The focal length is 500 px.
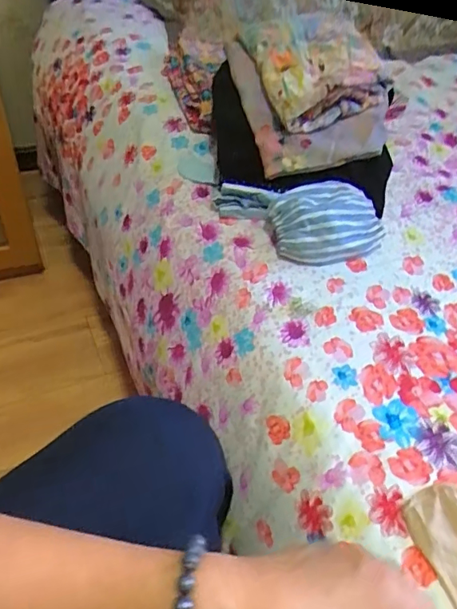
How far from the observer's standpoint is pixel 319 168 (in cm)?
58.0

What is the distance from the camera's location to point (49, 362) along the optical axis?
102.0cm

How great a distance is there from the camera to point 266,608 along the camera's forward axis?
25.6 centimetres

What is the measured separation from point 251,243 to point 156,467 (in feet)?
0.897

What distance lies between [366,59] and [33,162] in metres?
1.016

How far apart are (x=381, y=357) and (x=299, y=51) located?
1.244 feet

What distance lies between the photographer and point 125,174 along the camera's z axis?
69.9cm

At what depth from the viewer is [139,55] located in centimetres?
78.0

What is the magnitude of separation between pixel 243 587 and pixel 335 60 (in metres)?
0.548

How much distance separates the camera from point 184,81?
0.717m

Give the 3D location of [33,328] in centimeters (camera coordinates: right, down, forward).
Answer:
(-41.0, 5.0, 104.3)

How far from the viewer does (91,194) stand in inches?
30.75

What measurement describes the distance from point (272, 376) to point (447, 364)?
6.81 inches

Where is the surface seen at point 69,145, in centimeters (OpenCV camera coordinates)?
(-26.4, -26.5, 82.7)

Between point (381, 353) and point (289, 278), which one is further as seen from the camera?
point (289, 278)

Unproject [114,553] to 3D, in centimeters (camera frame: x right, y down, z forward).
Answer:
(-6.4, 13.9, 27.8)

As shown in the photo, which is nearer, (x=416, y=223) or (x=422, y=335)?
(x=422, y=335)

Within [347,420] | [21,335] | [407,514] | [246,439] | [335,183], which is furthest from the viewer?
[21,335]

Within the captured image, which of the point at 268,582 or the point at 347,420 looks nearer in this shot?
the point at 268,582

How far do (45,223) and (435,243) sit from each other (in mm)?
1012

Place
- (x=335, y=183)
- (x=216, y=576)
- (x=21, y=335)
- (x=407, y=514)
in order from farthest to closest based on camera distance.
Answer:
(x=21, y=335) > (x=335, y=183) > (x=407, y=514) > (x=216, y=576)

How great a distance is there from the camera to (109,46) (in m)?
0.767

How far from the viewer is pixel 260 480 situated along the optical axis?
47.8 centimetres
